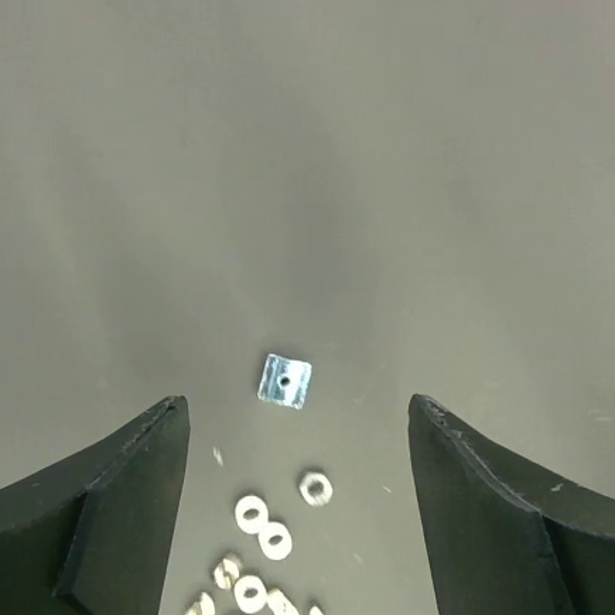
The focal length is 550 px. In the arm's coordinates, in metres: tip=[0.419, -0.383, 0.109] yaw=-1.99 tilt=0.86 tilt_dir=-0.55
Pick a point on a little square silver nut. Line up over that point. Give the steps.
Little square silver nut: at (287, 376)
Going straight down, the gripper lands at: (268, 379)
Gap right in the image: about 0.009 m
Gap up in the image: about 0.001 m
Image right, in the arm's axes = (cos(yaw), sin(yaw)) = (cos(-1.99), sin(-1.99)) = (-0.407, -0.913)
Image up, in the arm's axes = (-sin(yaw), cos(yaw)) = (0.913, -0.407)
Move = gap right * image right + gap up * image up = 0.009 * (-0.407, -0.913) + 0.001 * (0.913, -0.407) = (-0.003, -0.009) m
New position = tip + move = (0.419, -0.383) + (-0.003, -0.009) = (0.416, -0.392) m
Distance to move = sqrt((-0.003)^2 + (-0.009)^2) = 0.009 m
Lined up to begin with (within 0.02 m)? 0.009 < 0.02, so yes
